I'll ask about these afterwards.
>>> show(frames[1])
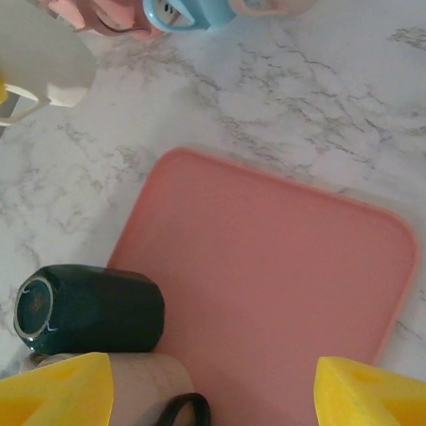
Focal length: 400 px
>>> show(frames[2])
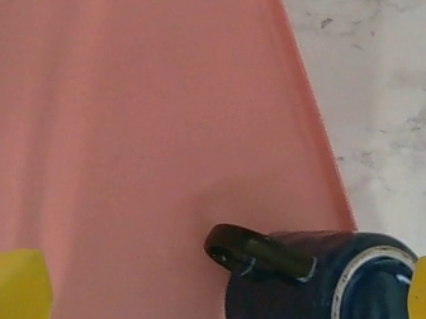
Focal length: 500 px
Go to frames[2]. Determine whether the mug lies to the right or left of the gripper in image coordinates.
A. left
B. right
B.
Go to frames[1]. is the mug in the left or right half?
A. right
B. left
B.
